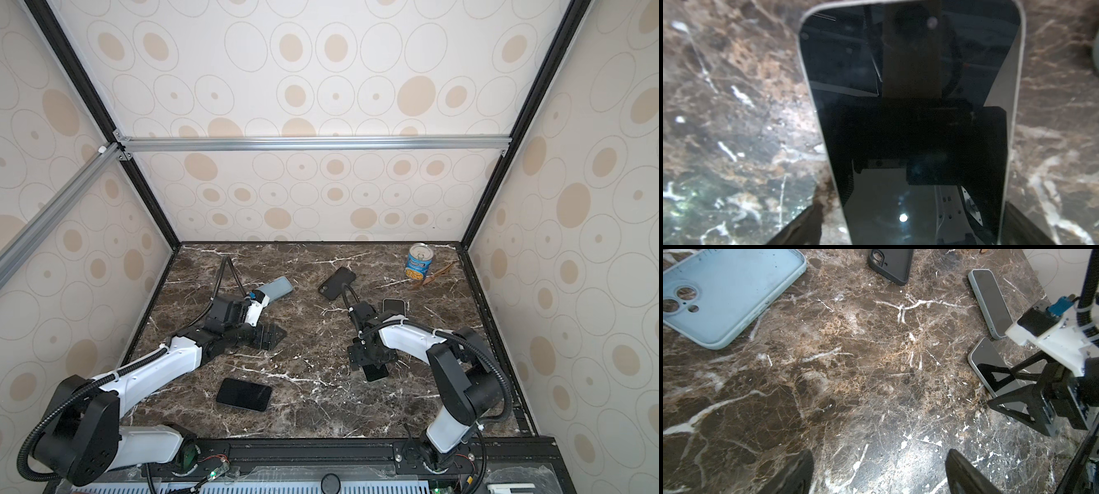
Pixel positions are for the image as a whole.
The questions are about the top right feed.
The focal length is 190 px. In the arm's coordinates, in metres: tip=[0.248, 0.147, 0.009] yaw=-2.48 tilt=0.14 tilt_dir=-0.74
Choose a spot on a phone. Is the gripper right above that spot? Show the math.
Phone: pixel (911, 112)
Where the gripper would land: (906, 214)
Error right in the picture ~ 0.002 m
Error up in the picture ~ 0.051 m
Picture right, in the arm's axes = (cos(yaw), sin(yaw)) = (cos(-2.48), sin(-2.48)) = (-0.789, -0.614)
Picture up, in the arm's axes = (-sin(yaw), cos(yaw)) = (0.614, -0.789)
Move = error right * picture right + error up * picture up = 0.002 * (-0.789, -0.614) + 0.051 * (0.614, -0.789) = (0.030, -0.041) m
Goal = tip + move = (0.248, 0.147) + (0.030, -0.041) = (0.278, 0.106) m
Distance to move = sqrt(0.030**2 + (-0.041)**2) = 0.051 m
Lined up (within 0.02 m)? 0.051 >= 0.02, so no
